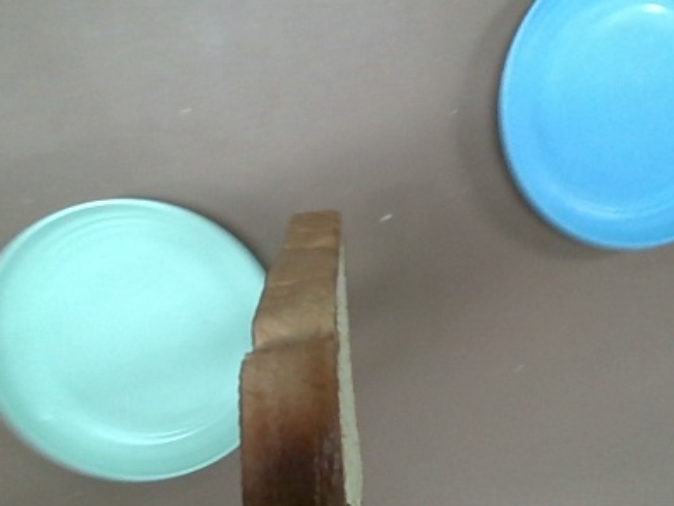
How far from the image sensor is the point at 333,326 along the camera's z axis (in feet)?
0.444

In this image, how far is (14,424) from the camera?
17.36 inches

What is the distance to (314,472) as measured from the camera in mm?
119

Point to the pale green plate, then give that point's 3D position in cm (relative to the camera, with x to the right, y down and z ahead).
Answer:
(119, 335), at (-14.9, 5.7, 45.4)

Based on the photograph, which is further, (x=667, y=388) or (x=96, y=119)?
(x=667, y=388)

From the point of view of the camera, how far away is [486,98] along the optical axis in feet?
1.470

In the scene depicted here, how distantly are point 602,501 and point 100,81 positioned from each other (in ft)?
1.610

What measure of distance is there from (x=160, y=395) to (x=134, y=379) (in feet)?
0.069

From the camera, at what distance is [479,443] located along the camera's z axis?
505 mm

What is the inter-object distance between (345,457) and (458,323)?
0.335 meters

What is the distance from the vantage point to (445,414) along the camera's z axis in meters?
0.498

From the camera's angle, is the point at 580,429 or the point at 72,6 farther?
the point at 580,429

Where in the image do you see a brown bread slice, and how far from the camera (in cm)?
(299, 386), 12.1 cm

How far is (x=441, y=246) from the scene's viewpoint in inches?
18.43

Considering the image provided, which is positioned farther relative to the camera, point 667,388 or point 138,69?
point 667,388

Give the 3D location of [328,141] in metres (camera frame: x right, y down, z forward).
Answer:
(-0.006, -0.073, 0.445)

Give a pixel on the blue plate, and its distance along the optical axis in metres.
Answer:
(645, 86), 0.449 metres

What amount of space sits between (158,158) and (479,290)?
239 mm

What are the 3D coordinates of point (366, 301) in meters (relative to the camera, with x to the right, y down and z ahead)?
(0.021, 0.034, 0.472)

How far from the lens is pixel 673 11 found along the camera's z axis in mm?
439
